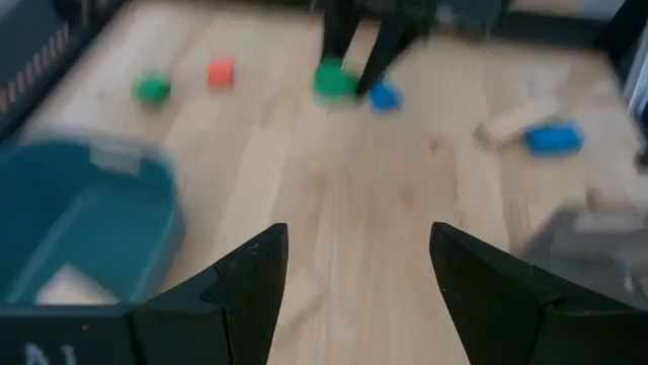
1. Do you know how far the fingertips are from the teal bin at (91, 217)? Use a full sentence.
The teal bin sits 31.3cm from the gripper's fingertips.
